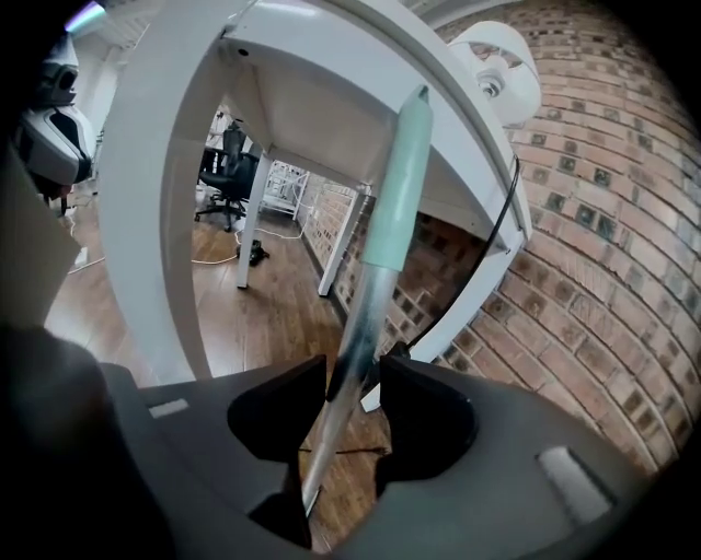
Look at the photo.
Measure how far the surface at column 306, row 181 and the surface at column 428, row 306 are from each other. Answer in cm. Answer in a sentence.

The distance from the surface at column 306, row 181 to the surface at column 428, row 306 is 265.1 cm.

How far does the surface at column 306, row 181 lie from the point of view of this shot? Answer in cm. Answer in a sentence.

The surface at column 306, row 181 has a depth from the camera of 236.5 cm.

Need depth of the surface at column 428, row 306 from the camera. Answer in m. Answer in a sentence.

The range from the camera to the surface at column 428, row 306 is 0.502 m.

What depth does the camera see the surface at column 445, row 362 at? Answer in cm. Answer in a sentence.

The surface at column 445, row 362 sits 41.9 cm from the camera.

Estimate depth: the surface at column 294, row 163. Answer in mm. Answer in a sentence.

The surface at column 294, row 163 is at a depth of 633 mm.

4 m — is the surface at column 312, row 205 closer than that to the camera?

yes

